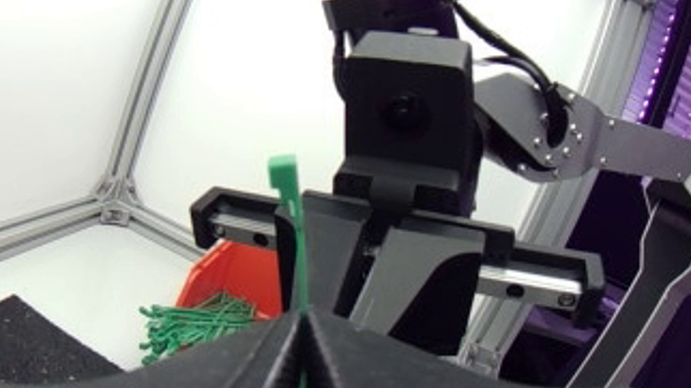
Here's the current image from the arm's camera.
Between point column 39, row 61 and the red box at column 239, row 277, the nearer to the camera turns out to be point column 39, row 61.
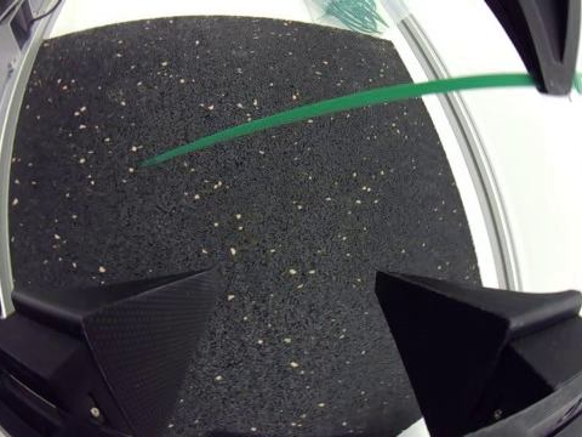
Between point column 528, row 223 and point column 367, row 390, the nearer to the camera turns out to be point column 367, row 390.
